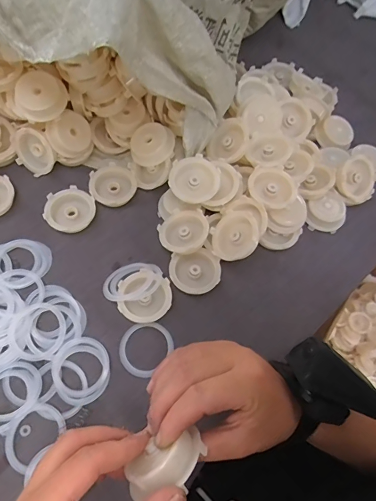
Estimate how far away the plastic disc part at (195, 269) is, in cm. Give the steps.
Opposite edges: (168, 270), (221, 270)
True size ≈ 5.6 cm
Size in pixels = 221 − 168 = 53 px
Focal length ≈ 370 px
Depth = focal length × true size ÷ size in pixels = 370 × 5.6 ÷ 53 = 39.1 cm
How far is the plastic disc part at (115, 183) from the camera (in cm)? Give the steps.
Opposite edges: (88, 185), (137, 185)
True size ≈ 5.8 cm
Size in pixels = 137 − 88 = 49 px
Depth = focal length × true size ÷ size in pixels = 370 × 5.8 ÷ 49 = 43.8 cm
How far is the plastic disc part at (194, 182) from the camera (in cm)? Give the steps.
Opposite edges: (168, 179), (220, 179)
True size ≈ 5.6 cm
Size in pixels = 220 − 168 = 52 px
Depth = focal length × true size ÷ size in pixels = 370 × 5.6 ÷ 52 = 39.8 cm
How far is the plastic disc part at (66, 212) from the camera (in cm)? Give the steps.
Opposite edges: (43, 209), (96, 209)
True size ≈ 5.9 cm
Size in pixels = 96 − 43 = 53 px
Depth = focal length × true size ÷ size in pixels = 370 × 5.9 ÷ 53 = 41.2 cm
